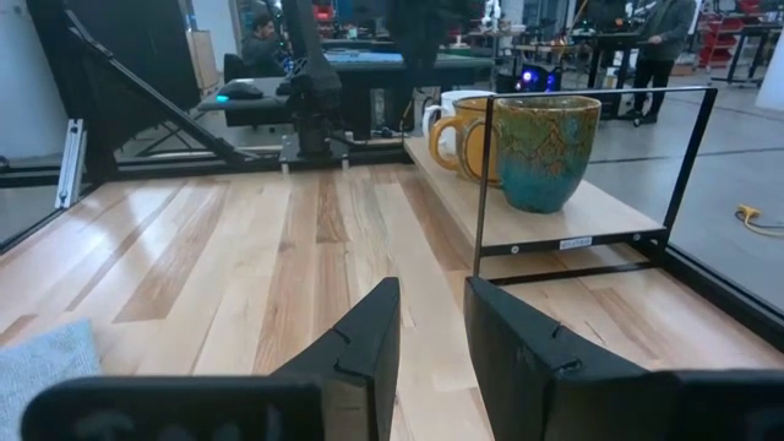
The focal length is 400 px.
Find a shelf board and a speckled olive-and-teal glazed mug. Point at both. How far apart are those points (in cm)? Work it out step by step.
Shelf board: pixel (594, 214), depth ≈ 43.3 cm
Speckled olive-and-teal glazed mug: pixel (548, 124), depth ≈ 37.9 cm
Offset in the image plane ≈ 11.2 cm
Depth offset = 43.3 - 37.9 = 5.4 cm
Distance = √(offset in the image plane² + depth offset²) = √(11.2² + 5.4²) = 12.4 cm
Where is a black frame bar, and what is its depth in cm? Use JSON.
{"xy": [649, 237], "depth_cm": 40.3}
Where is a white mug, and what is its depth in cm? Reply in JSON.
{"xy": [447, 142], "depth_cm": 53.8}
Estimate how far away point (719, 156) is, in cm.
358.5
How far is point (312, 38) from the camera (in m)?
0.657
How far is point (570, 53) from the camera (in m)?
4.500
